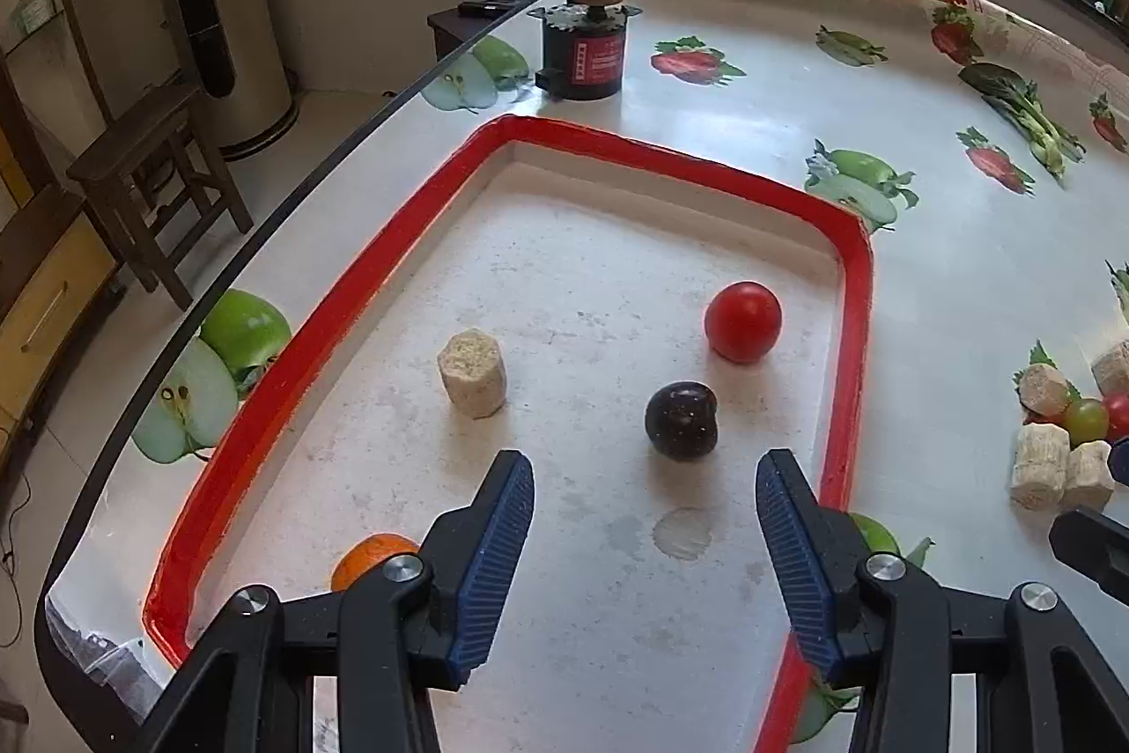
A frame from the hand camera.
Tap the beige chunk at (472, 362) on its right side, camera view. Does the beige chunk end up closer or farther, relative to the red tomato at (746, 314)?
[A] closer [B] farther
[B]
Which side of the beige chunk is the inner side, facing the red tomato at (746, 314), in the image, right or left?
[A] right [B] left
[A]
